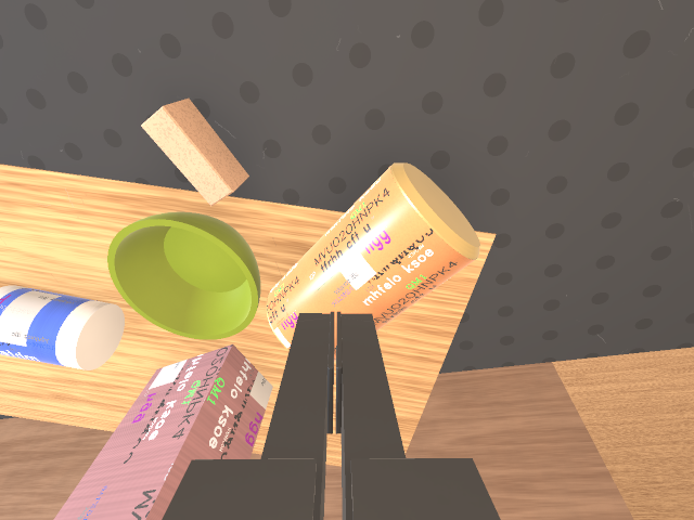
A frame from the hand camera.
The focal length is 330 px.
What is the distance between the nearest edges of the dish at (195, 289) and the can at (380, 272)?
0.6 cm
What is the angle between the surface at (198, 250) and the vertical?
90 degrees
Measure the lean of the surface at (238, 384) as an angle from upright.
0 degrees
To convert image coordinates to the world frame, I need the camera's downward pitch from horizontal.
56 degrees
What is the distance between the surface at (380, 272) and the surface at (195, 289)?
16.7 cm
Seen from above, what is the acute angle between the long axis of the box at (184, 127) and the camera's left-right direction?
58 degrees
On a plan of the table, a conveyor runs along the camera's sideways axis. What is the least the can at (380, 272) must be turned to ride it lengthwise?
49 degrees
